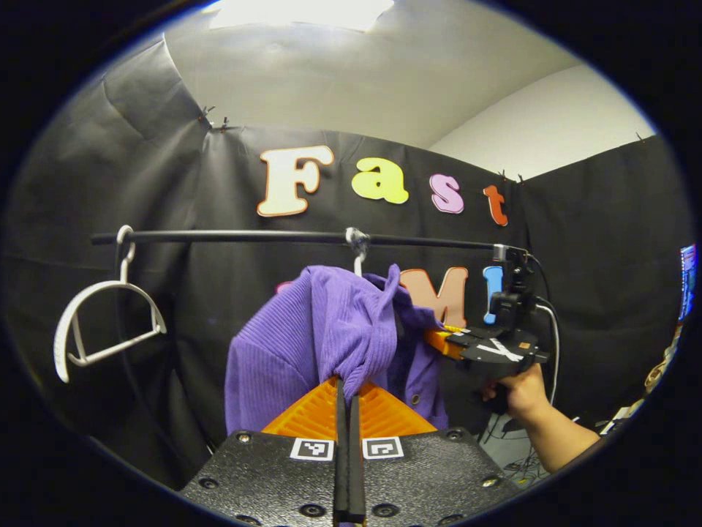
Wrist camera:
Which is farther away in this picture, point (462, 107) or point (373, 392)?
point (462, 107)
Check which of point (493, 175) and point (217, 187) is farther from the camera.
point (493, 175)
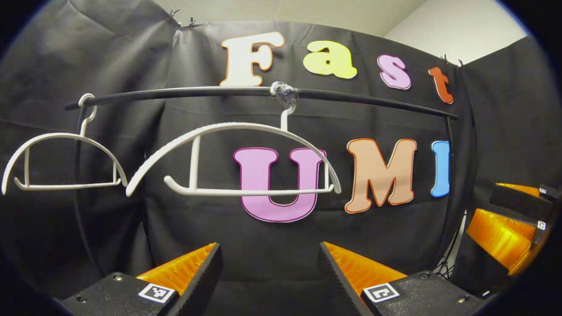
Which is farther away in this picture, point (244, 232) or point (410, 42)?
point (410, 42)
Check which of point (318, 36) and point (284, 251) is farther from the camera.
point (318, 36)
